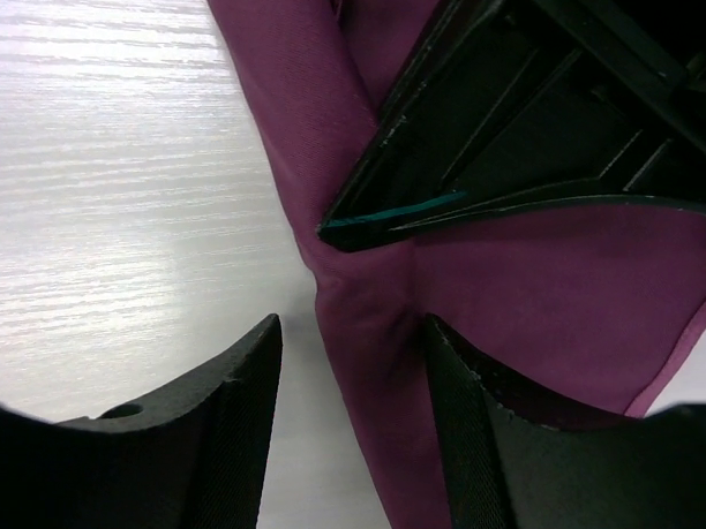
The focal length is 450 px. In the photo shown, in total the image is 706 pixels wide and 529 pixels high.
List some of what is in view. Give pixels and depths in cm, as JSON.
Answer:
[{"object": "napkin", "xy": [370, 364], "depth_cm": 15.8}]

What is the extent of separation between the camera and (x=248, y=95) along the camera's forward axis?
138 mm

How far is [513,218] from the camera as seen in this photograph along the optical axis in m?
0.167

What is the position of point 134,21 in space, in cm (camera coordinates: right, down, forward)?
(-6.5, -7.2, 13.3)

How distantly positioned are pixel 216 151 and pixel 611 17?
4.38 inches

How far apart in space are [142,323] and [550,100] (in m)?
0.137

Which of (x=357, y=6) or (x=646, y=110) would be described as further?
(x=357, y=6)

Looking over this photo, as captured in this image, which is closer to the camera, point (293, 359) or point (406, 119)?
point (406, 119)

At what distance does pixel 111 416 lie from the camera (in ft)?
0.239

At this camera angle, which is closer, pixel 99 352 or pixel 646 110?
pixel 646 110

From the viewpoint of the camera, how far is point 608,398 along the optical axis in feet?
0.637

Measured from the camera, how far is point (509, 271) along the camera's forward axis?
0.172 meters

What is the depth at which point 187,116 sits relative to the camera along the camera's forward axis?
0.459 ft

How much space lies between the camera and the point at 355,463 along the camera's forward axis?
0.567ft

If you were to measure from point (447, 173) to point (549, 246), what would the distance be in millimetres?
74

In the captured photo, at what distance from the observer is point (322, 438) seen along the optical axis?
0.168m

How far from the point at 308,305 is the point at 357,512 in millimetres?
86

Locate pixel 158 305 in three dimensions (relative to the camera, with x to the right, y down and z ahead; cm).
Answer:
(-6.3, 1.4, 14.7)
